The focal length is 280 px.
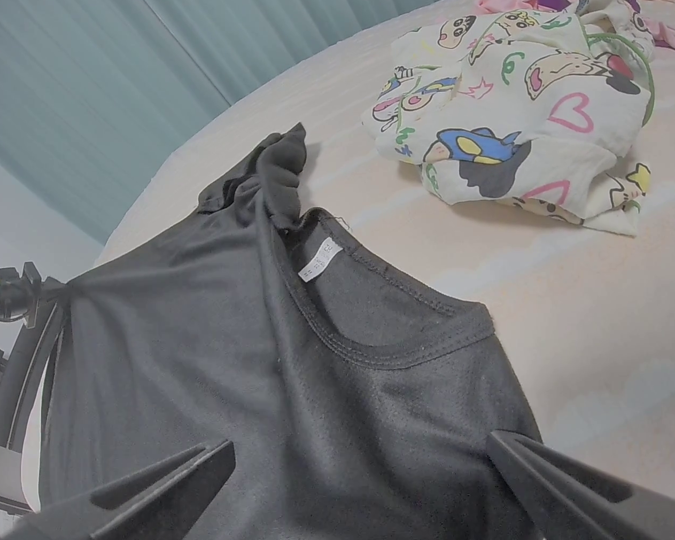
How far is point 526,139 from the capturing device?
0.10 metres

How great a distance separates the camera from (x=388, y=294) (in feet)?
0.44

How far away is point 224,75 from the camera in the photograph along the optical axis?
4.194 feet

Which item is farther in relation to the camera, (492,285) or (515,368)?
(492,285)

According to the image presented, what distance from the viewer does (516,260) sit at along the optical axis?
0.11 meters

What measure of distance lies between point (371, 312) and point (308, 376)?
0.04 meters

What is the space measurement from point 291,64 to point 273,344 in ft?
5.28

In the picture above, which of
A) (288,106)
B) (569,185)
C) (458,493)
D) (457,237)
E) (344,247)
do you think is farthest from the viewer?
(288,106)

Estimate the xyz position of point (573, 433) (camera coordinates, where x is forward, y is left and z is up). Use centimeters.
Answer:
(6.4, -8.0, -5.3)

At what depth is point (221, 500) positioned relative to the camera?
0.336 feet

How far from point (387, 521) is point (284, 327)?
0.306 feet

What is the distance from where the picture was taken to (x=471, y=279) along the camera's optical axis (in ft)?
0.39

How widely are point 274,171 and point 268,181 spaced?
0.02 m

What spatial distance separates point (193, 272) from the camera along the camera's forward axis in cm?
25.0

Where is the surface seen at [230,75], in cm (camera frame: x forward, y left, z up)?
(128.5, 57.2, 104.6)

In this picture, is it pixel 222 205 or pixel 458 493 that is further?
pixel 222 205

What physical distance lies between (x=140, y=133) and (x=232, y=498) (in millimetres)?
2011

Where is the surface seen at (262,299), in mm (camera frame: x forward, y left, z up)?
(178, 50, -19)

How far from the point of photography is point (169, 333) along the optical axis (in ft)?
0.70

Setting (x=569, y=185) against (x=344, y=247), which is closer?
(x=569, y=185)

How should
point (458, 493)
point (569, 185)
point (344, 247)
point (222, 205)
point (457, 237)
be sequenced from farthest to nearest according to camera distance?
point (222, 205) → point (344, 247) → point (457, 237) → point (569, 185) → point (458, 493)

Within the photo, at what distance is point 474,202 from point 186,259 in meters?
0.27

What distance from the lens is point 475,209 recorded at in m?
0.14
